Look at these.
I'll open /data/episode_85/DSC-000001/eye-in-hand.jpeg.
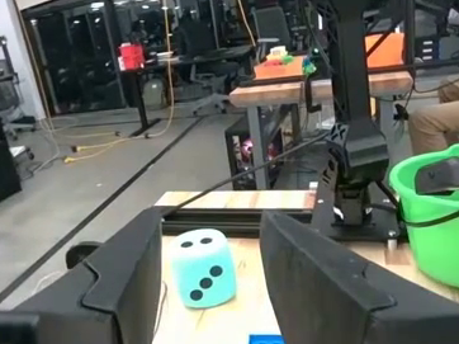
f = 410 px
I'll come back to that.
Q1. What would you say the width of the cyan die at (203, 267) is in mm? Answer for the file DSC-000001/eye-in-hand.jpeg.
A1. 83 millimeters.

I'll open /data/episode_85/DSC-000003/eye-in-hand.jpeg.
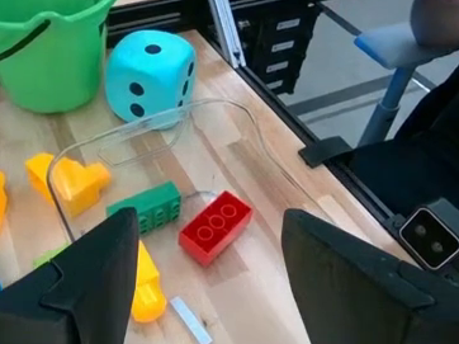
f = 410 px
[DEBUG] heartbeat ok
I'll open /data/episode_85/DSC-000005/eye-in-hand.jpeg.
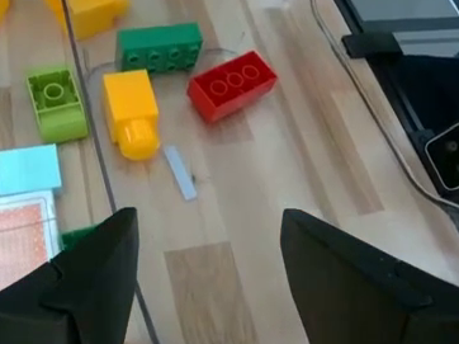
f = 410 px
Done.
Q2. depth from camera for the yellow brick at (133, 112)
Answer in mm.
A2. 276 millimeters.

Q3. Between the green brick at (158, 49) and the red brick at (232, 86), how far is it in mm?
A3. 62 millimeters.

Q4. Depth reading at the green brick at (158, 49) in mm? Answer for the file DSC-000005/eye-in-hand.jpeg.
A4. 308 millimeters.

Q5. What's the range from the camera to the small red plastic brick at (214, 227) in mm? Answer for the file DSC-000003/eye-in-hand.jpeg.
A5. 351 millimeters.

